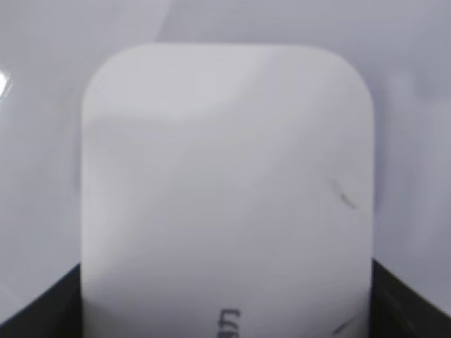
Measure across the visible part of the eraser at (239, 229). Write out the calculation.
Real size ≈ 6.0 cm
Edges: (82, 229), (372, 229)
Size in the image = 372 - 82 = 290 px
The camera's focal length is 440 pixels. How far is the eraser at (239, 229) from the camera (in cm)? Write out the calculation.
Depth = focal length · real size / size in the image = 440 · 6.0 / 290 = 9.1 cm
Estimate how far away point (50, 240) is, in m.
0.133
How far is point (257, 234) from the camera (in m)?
0.090
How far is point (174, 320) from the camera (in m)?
0.091
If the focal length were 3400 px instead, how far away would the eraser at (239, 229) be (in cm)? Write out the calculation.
Depth = focal length · real size / size in the image = 3400 · 6.0 / 290 = 70.3 cm
